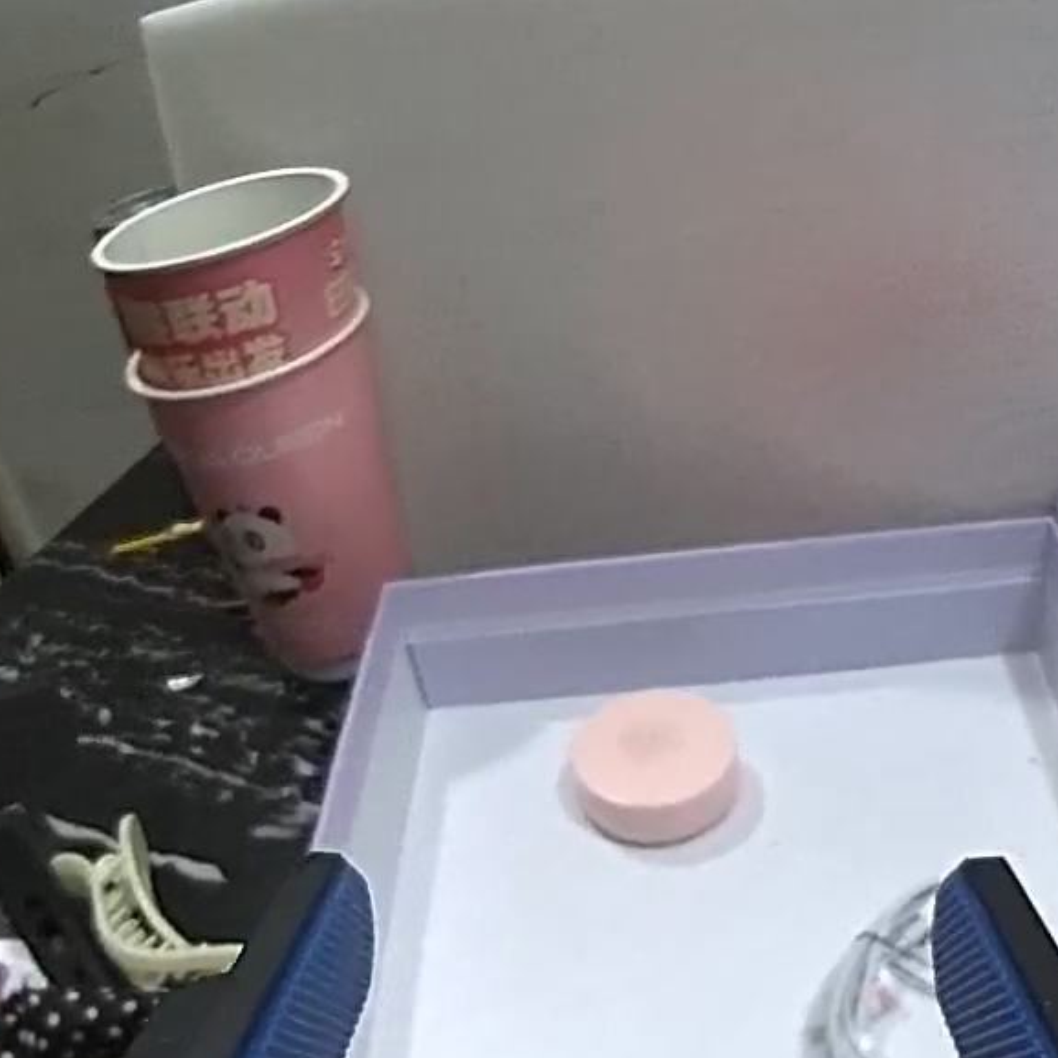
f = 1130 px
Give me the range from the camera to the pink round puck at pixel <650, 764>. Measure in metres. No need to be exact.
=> 0.33
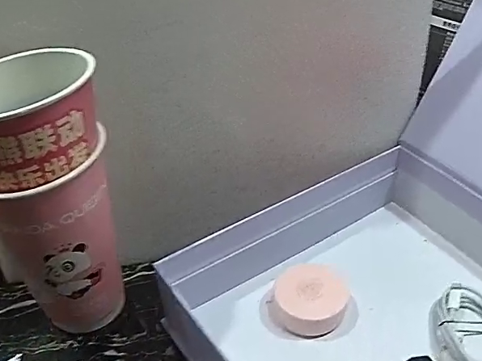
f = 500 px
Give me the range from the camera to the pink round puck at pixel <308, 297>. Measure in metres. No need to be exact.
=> 0.31
